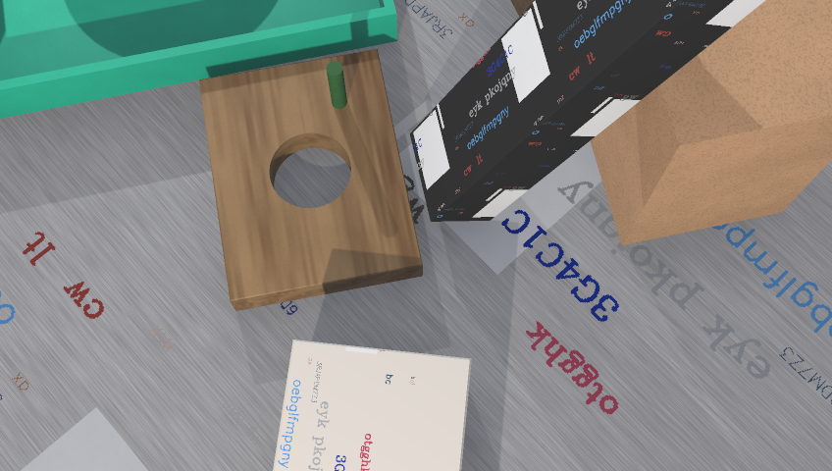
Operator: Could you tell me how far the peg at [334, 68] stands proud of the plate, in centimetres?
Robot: 3.1 cm
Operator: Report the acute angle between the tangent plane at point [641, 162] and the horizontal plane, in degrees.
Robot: 90°
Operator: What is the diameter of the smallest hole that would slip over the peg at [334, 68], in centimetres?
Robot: 0.7 cm
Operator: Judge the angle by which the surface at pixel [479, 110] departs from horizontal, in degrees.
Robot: 63°
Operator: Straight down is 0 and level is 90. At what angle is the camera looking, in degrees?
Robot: 20°
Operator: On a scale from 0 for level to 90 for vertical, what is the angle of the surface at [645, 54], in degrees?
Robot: 90°
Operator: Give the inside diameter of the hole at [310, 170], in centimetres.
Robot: 3.7 cm
